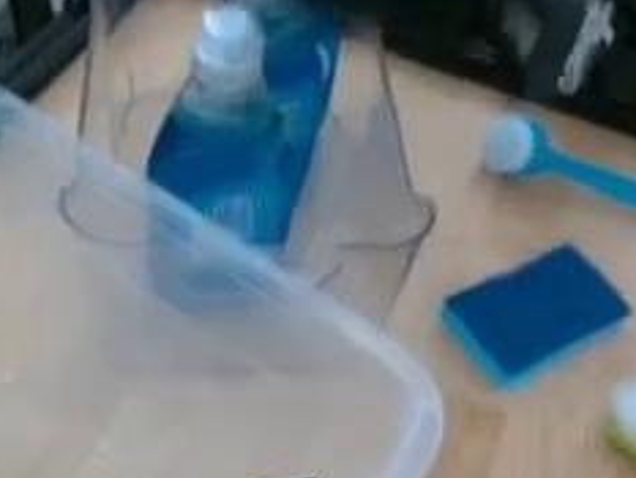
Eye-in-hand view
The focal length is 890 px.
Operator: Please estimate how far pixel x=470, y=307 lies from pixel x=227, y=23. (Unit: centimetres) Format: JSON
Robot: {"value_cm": 20.9}
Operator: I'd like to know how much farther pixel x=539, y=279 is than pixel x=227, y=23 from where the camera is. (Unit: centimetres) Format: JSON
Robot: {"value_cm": 12.5}
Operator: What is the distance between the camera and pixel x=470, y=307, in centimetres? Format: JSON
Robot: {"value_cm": 50.2}
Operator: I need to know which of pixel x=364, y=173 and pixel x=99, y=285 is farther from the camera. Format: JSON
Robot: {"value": "pixel x=364, y=173"}
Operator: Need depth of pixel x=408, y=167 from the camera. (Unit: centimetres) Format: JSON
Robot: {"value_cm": 59.3}
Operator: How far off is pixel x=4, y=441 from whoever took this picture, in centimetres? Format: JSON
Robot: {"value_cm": 42.7}
